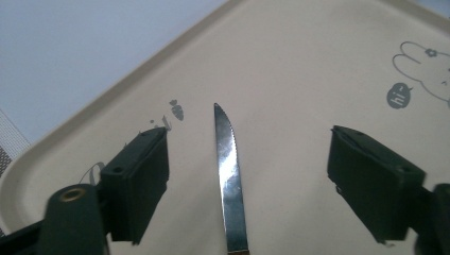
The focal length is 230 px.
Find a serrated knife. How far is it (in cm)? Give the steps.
Pixel: (228, 175)
Edge pixels: (220, 179), (240, 177)
Span in the image = sqrt((240 - 220)^2 + (179 - 177)^2) = 20 px
Physical span ≈ 1.4 cm
Depth = focal length * physical span / span in the image = 230 * 1.4 / 20 = 16.1 cm
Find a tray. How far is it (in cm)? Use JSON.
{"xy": [296, 80], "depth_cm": 20.5}
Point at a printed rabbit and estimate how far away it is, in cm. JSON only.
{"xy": [423, 66], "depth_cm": 21.5}
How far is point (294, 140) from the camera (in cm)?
17.9
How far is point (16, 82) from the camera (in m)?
0.195
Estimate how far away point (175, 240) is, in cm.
14.6
